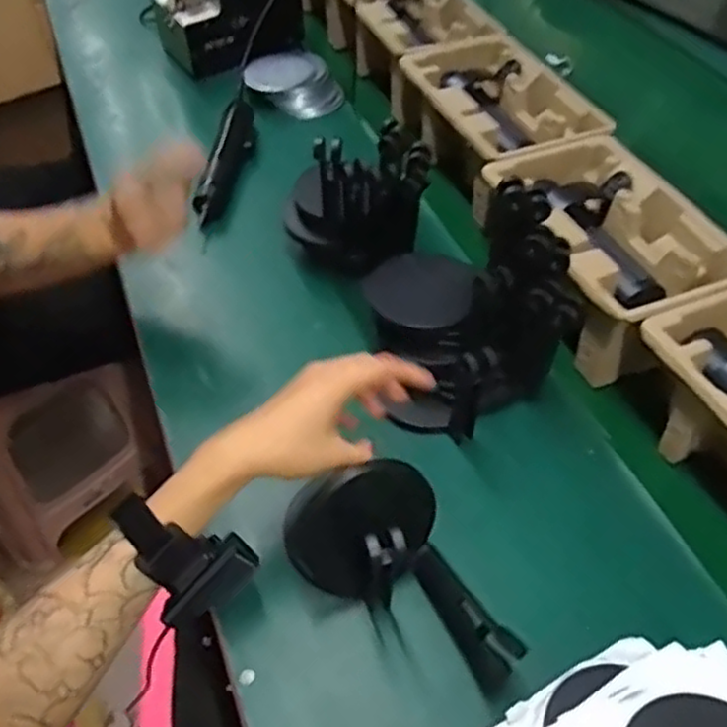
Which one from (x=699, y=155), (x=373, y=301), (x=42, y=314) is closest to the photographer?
(x=373, y=301)

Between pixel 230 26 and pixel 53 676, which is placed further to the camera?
pixel 230 26

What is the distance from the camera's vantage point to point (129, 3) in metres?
1.13

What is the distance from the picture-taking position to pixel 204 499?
0.46 metres

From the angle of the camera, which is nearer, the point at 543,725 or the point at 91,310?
the point at 543,725

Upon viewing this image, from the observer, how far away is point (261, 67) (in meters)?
0.96

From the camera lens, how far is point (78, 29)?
3.654 feet

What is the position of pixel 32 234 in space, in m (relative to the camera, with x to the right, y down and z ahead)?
(-0.311, -0.121, 0.658)

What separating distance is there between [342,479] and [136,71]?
0.81 meters

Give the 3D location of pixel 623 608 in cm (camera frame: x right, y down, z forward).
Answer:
(18.6, 17.5, 53.0)

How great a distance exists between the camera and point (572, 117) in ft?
2.52

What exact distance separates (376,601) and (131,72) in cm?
86.4

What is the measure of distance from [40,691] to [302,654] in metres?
0.18

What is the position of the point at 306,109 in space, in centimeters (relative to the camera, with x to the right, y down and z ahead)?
(-7.7, -33.7, 94.4)

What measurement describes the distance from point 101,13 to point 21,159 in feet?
0.92

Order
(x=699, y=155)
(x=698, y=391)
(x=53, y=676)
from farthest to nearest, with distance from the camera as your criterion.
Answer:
(x=699, y=155), (x=698, y=391), (x=53, y=676)

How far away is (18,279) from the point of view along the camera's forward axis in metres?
0.67

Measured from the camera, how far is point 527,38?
4.384 ft

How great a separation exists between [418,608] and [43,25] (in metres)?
1.18

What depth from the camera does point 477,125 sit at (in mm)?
743

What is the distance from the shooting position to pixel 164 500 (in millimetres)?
451

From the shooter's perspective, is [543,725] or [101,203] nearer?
[543,725]

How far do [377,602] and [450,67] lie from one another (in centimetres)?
60.7
